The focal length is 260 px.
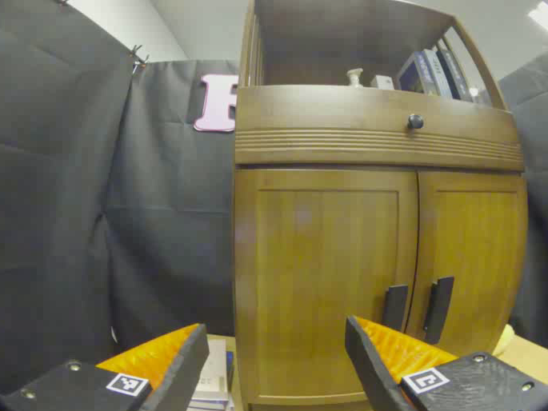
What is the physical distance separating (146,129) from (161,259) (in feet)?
2.060

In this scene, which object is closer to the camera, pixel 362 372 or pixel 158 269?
pixel 362 372

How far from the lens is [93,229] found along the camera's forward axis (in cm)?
77.1

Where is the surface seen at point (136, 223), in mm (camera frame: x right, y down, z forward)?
(-544, 82, 907)

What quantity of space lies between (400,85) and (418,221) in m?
0.615

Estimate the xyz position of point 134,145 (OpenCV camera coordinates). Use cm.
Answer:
(-59.4, -29.2, 94.9)

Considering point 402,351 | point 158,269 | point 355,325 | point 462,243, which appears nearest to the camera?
point 402,351

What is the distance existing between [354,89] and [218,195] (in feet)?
2.359

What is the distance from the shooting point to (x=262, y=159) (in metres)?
0.385

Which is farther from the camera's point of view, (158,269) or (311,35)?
(158,269)

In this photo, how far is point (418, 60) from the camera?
534mm

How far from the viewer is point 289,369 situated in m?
0.378

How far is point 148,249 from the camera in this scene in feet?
2.966

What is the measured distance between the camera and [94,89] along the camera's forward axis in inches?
29.74

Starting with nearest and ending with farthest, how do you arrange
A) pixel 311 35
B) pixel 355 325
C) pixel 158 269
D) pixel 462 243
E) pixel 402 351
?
pixel 402 351
pixel 355 325
pixel 462 243
pixel 311 35
pixel 158 269

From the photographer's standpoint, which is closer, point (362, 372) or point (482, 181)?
point (362, 372)

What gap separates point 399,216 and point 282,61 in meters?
0.782

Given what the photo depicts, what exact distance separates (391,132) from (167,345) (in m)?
0.431

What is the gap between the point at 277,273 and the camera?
0.381 metres

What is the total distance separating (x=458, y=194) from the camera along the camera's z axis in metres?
0.360

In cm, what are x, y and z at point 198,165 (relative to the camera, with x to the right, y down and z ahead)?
(-30.8, -18.6, 99.2)

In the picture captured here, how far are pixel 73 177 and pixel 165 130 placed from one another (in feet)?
1.507

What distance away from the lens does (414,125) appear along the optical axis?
1.185 feet
